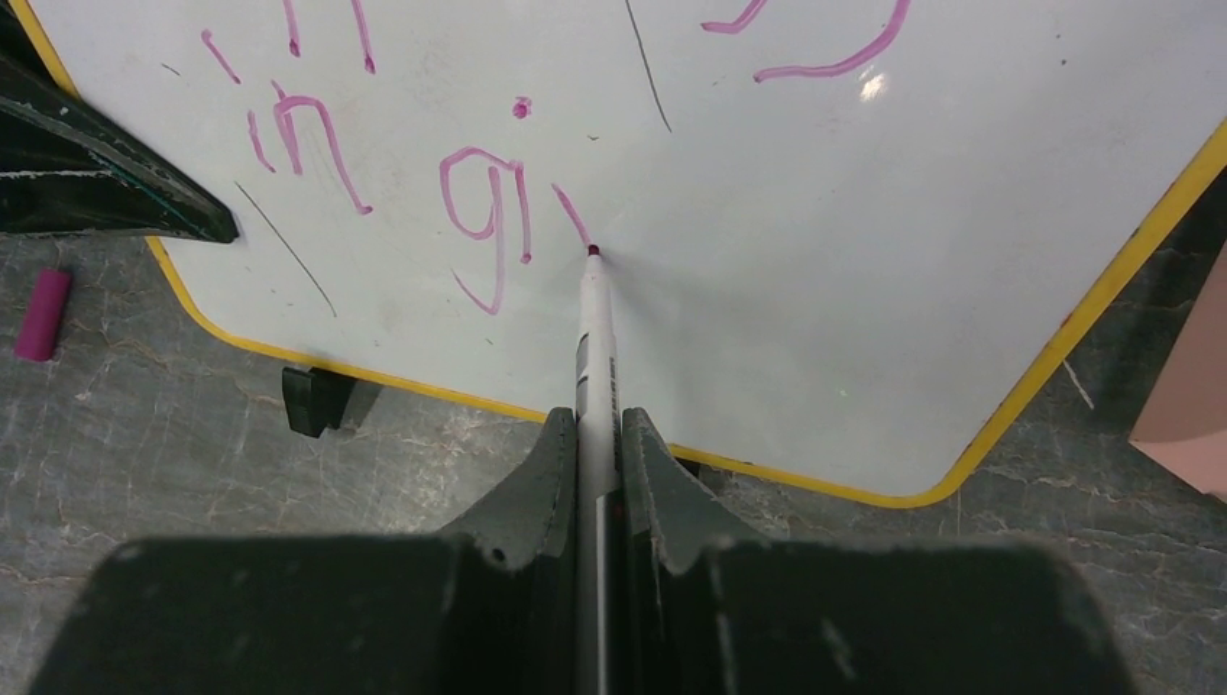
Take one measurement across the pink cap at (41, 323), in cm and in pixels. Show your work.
True size ≈ 4.2 cm
Opposite edges: (32, 359), (55, 270)
Size in the image = √((55 - 32)² + (359 - 270)²) = 92 px
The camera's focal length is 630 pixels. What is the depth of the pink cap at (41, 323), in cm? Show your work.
Distance = focal length × true size / size in the image = 630 × 4.2 / 92 = 28.8 cm
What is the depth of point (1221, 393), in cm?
15.4
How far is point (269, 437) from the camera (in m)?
0.27
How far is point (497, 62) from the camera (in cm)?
15.9
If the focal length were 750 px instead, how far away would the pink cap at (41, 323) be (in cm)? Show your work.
Distance = focal length × true size / size in the image = 750 × 4.2 / 92 = 34.2 cm
